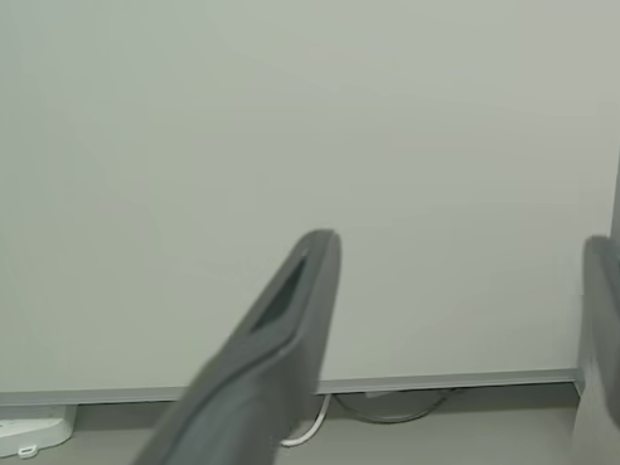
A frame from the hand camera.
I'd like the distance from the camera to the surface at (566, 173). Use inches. 24.5 inches
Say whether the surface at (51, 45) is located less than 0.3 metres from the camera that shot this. no
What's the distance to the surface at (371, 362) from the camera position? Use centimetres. 76.7 centimetres
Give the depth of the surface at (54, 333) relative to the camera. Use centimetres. 80.7 centimetres
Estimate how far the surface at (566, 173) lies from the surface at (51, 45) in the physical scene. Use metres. 0.526 metres
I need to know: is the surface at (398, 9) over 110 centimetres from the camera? no
